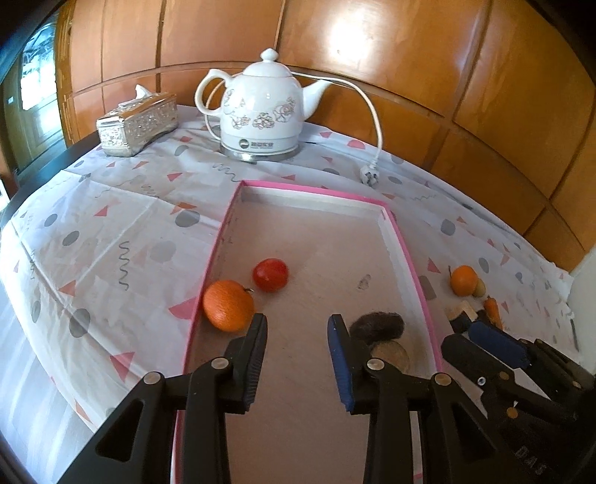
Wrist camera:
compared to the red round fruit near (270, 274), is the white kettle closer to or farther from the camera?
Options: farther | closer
farther
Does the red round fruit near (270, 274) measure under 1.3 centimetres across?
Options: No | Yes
No
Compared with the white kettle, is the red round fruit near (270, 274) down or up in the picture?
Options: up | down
down
